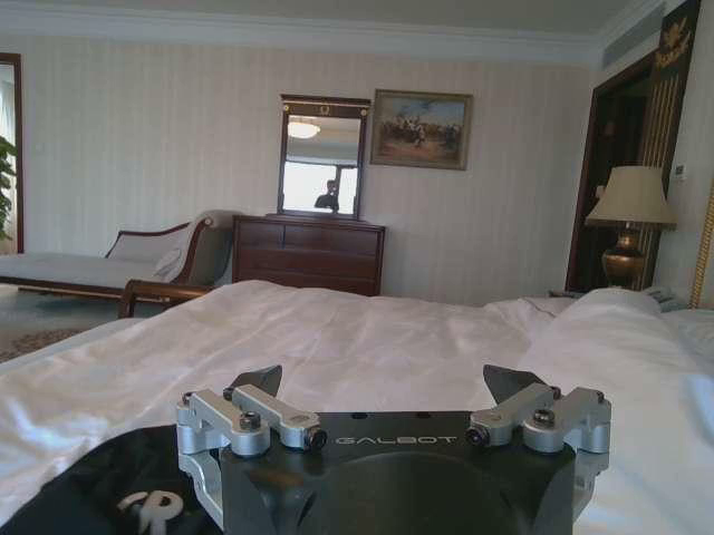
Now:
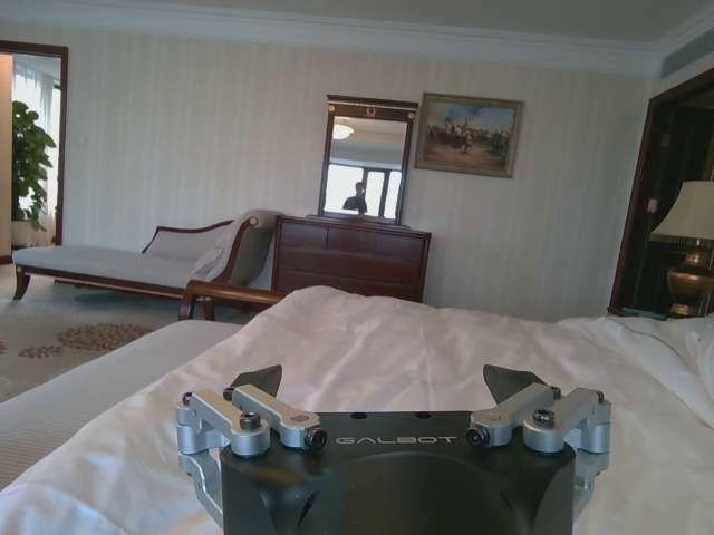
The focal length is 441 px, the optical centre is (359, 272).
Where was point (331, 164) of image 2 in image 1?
[288, 163]
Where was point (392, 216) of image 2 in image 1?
[349, 212]
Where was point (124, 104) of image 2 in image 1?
[80, 110]
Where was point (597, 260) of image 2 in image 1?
[551, 247]
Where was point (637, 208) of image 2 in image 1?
[585, 197]
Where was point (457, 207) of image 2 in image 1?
[414, 201]
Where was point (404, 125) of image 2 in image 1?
[358, 122]
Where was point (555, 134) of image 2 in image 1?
[505, 126]
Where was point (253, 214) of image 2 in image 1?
[208, 215]
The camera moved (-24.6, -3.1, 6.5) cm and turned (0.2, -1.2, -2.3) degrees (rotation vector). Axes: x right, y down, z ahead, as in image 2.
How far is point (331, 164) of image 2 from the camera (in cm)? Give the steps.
In image 1: (288, 163)
Lens distortion: small
With the camera's turn undone = (288, 163) rotated by (-0.2, 1.2, 2.3) degrees = (302, 162)
Disparity in x = 302 - 331 = -29 px
Pixels from centre = 302 - 359 = -57 px
Depth = (focal length * move right - pixels from centre * move ahead) / disparity = (441 * (-24.6) - (-57) * 6.5) / (-29) = (-10848.6 - (-370.5)) / (-29) = -10478.1 / (-29) = 361.3 cm
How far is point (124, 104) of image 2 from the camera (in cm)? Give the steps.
In image 1: (80, 110)
Lens distortion: small
With the camera's turn undone = (80, 110) rotated by (-0.2, 1.2, 2.3) degrees = (100, 103)
Disparity in x = 100 - 124 = -24 px
Pixels from centre = 100 - 359 = -259 px
Depth = (focal length * move right - pixels from centre * move ahead) / disparity = (441 * (-24.6) - (-259) * 6.5) / (-24) = (-10848.6 - (-1683.5)) / (-24) = -9165.1 / (-24) = 381.9 cm
